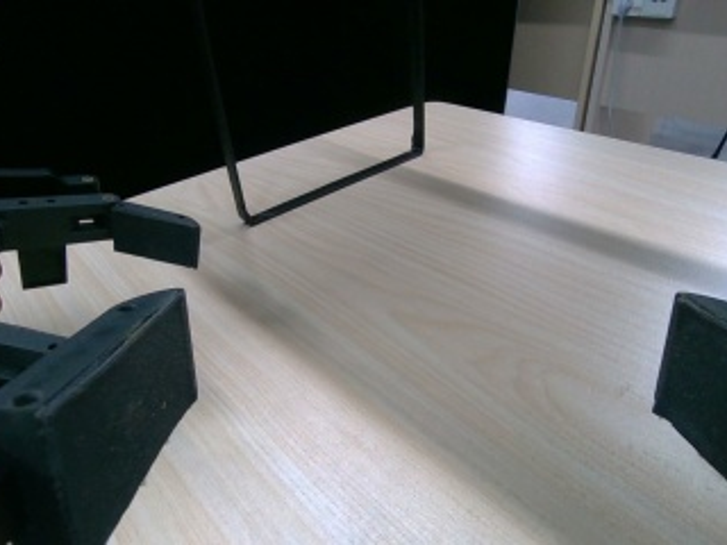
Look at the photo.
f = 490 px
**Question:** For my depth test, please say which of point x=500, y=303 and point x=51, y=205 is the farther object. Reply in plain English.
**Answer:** When point x=500, y=303 and point x=51, y=205 are compared by camera distance, the farther is point x=500, y=303.

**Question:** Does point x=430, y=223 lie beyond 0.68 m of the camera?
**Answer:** no

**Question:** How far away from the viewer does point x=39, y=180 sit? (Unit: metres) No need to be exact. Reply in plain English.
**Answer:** Measured from the camera, point x=39, y=180 is 0.23 m away.

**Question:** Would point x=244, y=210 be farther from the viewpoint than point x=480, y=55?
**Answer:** no

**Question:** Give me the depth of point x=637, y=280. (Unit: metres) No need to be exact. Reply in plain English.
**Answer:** The camera is separated from point x=637, y=280 by 0.29 m.

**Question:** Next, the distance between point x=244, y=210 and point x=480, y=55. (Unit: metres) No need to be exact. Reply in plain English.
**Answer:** Taking depth into account, point x=244, y=210 and point x=480, y=55 are 1.08 m apart.

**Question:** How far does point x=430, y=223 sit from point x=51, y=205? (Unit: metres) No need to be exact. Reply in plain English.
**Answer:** A straight line from point x=51, y=205 to point x=430, y=223 would be 0.24 m long.

